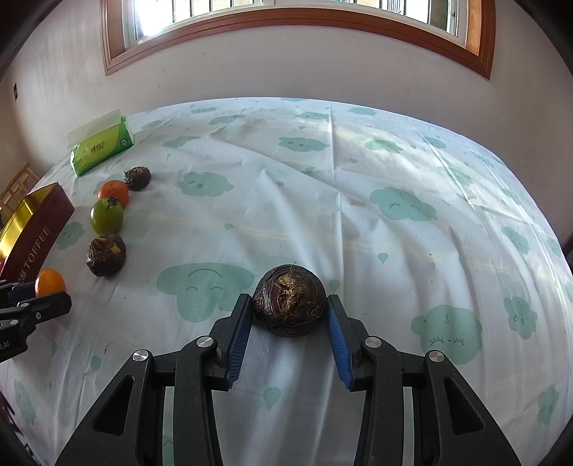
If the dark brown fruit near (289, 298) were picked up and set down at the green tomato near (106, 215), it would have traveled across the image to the left.
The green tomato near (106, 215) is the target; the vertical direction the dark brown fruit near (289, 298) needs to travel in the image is up.
